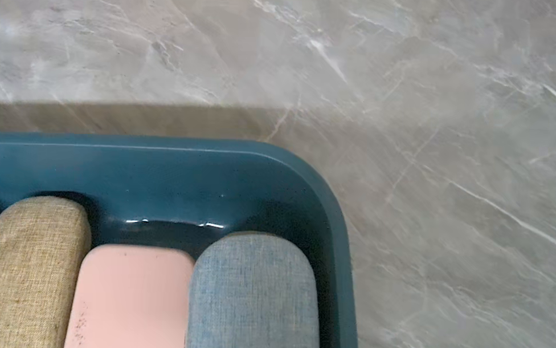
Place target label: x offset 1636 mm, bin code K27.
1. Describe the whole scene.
A dark teal plastic tub with rounded corners sits on a grey marble-patterned surface with pale veins. Inside it, three rounded cases lie side by side: a tan woven-looking one, a smooth pink one and a blue fabric-textured one. Only part of the tub is in view, and the surface around it is otherwise empty.
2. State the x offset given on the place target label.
The x offset on the label is 1636 mm.
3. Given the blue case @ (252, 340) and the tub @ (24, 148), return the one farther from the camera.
the tub
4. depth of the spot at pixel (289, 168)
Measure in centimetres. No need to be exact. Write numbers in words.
twenty centimetres
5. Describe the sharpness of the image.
Slightly soft and a bit grainy.
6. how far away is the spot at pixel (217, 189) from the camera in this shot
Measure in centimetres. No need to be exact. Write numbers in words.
twenty-three centimetres
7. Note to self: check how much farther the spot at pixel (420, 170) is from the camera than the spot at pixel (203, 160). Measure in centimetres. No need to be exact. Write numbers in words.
eight centimetres
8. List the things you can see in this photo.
A dark teal tub holds a tan woven-textured case, a pink case and a blue fabric-textured case, on a grey marbled surface.
